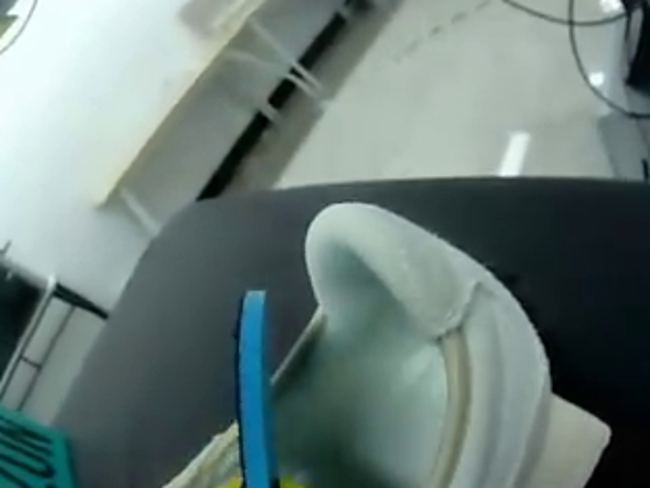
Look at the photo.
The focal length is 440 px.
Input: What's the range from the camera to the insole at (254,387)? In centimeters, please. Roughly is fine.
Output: 10 centimeters
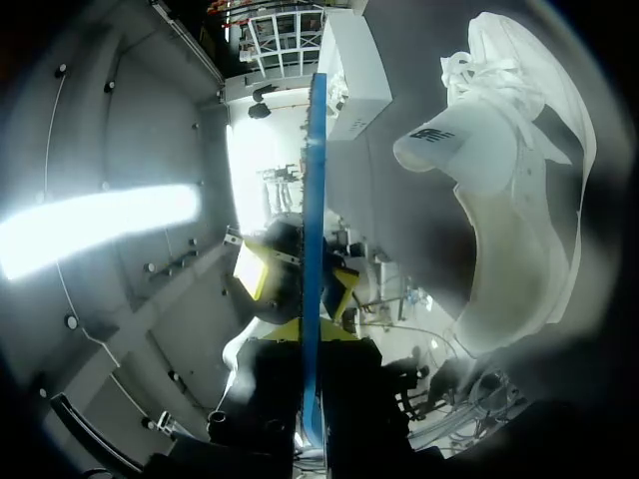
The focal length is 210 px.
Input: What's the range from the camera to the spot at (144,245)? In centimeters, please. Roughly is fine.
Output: 203 centimeters
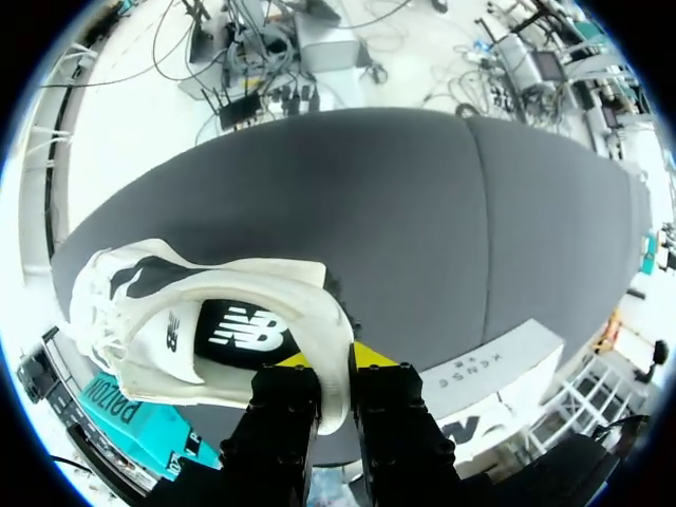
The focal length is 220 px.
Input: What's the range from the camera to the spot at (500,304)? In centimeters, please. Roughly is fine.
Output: 30 centimeters
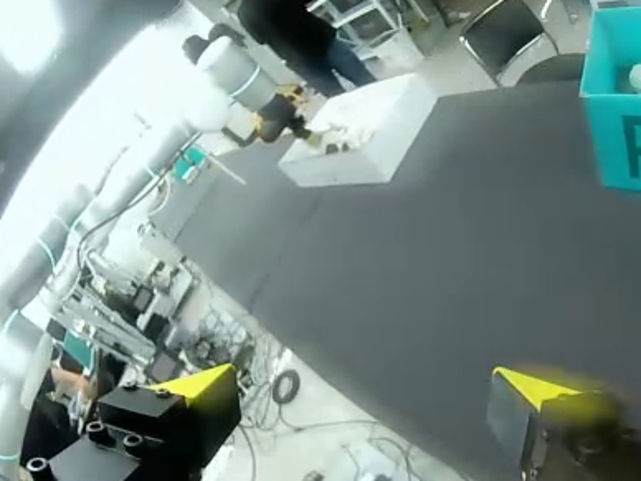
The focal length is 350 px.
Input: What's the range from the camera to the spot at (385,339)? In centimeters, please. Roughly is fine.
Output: 50 centimeters
